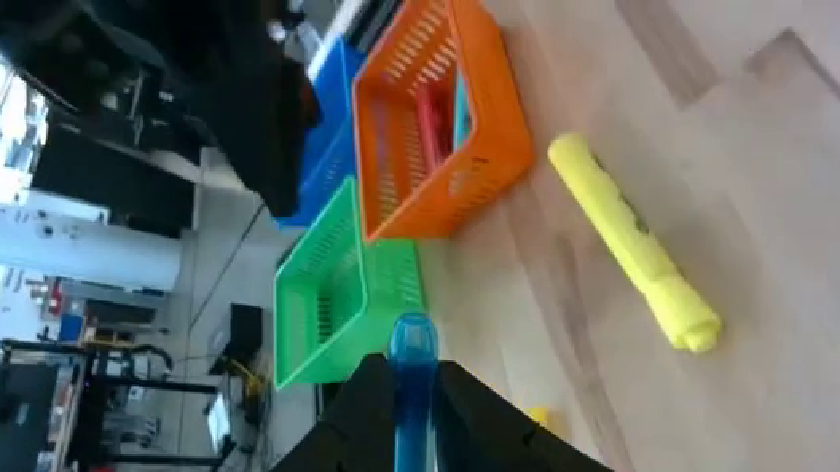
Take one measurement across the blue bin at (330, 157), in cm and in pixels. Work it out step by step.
True span ~ 15.6 cm
Opposite edges: (307, 225), (355, 52)
Span in pixels = sqrt((355 - 307)**2 + (225 - 52)**2) = 180 px
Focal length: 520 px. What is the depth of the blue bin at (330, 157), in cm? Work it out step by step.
Distance = focal length * true span / span in pixels = 520 * 15.6 / 180 = 45.1 cm
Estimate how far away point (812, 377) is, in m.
0.16
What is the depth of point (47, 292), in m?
4.87
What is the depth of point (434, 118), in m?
0.37
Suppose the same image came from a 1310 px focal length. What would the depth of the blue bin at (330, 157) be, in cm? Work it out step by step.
Distance = focal length * true span / span in pixels = 1310 * 15.6 / 180 = 113.5 cm
